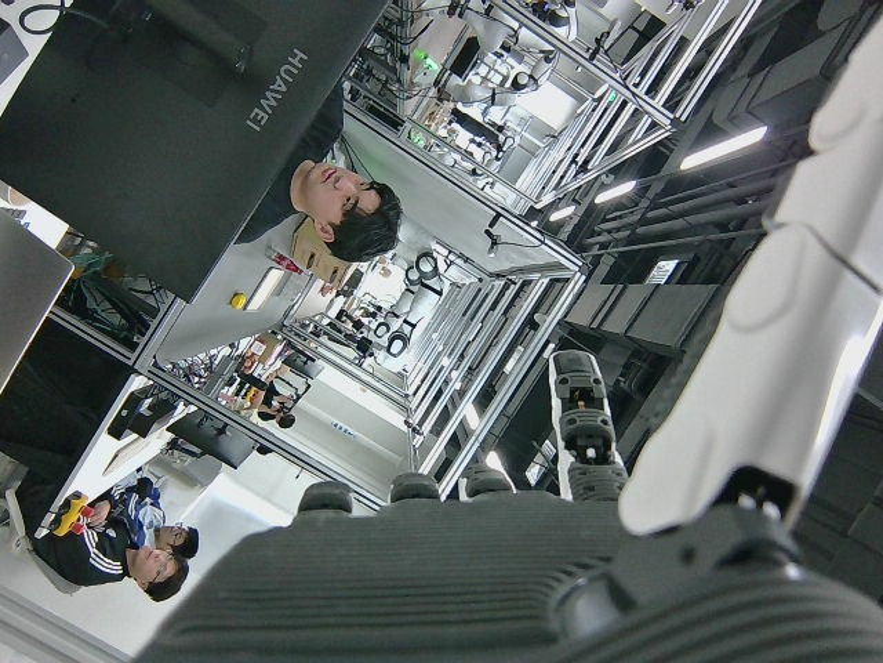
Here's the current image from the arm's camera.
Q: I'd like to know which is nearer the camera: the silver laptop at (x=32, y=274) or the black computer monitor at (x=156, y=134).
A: the black computer monitor
